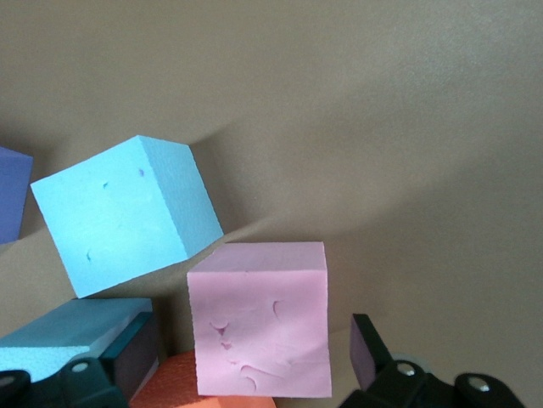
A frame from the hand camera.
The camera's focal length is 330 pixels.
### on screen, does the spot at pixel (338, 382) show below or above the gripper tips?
below

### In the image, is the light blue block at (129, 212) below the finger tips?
no

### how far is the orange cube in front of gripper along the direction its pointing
1.0 cm

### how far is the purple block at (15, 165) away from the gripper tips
18.1 cm

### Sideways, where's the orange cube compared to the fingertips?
4.6 cm to the left

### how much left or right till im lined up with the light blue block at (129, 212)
5.5 cm to the left

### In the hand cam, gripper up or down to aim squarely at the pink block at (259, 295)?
up

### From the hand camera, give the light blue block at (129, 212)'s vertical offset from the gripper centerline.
6.1 cm up

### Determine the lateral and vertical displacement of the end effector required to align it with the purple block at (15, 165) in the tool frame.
15.2 cm to the left, then 8.5 cm up

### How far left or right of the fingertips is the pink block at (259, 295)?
0.4 cm to the right

